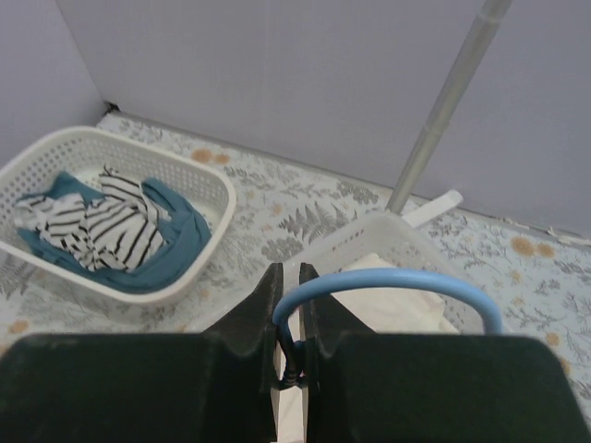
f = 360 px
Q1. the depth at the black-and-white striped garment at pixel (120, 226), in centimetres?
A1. 49.0

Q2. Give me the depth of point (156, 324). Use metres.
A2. 0.517

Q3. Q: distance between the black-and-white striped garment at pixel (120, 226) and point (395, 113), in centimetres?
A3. 45.1

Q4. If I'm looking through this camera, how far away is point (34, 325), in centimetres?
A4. 50.5

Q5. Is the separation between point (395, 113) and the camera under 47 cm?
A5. Nope

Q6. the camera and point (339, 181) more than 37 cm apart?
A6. Yep

